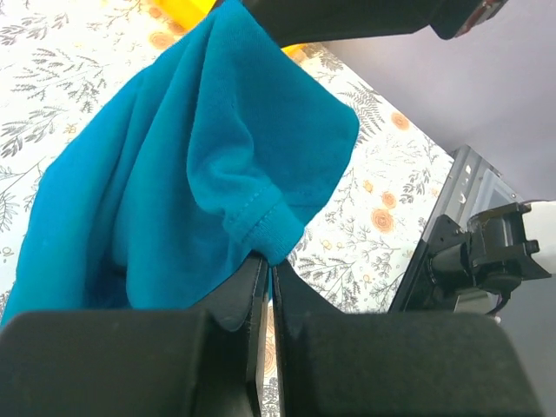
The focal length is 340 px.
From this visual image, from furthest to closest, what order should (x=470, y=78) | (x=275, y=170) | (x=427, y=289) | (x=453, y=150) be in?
(x=453, y=150) > (x=470, y=78) > (x=427, y=289) > (x=275, y=170)

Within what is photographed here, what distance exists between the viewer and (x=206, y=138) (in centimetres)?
11.8

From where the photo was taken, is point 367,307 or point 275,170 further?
point 367,307

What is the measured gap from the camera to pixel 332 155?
0.474 feet

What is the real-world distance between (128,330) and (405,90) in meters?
0.678

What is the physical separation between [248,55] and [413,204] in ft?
1.578

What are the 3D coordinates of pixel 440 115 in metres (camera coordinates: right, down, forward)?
(0.310, -0.176, 0.620)

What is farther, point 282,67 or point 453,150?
point 453,150

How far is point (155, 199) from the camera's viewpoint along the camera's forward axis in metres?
0.141

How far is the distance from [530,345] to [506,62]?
42.8 cm

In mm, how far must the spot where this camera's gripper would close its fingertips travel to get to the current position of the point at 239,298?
64

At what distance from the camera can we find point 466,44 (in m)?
0.528

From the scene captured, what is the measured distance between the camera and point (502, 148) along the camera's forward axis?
61.1 centimetres

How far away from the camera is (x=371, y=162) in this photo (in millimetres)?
533

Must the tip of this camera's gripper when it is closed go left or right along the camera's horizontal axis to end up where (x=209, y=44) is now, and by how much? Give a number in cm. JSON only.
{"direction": "left", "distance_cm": 1.8}

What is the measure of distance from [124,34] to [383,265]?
0.470 metres

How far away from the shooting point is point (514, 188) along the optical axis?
2.128 feet

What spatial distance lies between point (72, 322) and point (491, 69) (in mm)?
666

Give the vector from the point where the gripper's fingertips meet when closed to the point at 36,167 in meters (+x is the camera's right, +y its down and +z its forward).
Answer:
(-0.240, -0.064, 0.197)

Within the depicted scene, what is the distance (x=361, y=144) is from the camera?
1.776 ft

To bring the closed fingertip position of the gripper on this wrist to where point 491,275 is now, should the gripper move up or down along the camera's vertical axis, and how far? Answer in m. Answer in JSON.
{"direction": "down", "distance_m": 0.054}

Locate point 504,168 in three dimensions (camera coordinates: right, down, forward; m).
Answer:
(0.438, -0.082, 0.633)

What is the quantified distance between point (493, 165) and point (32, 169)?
0.732 metres

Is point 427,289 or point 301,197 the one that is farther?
point 427,289

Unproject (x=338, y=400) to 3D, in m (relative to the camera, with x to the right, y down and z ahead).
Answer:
(0.005, 0.015, 0.028)

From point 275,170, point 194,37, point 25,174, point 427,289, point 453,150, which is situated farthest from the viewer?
point 453,150

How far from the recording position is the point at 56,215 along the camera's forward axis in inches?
6.03
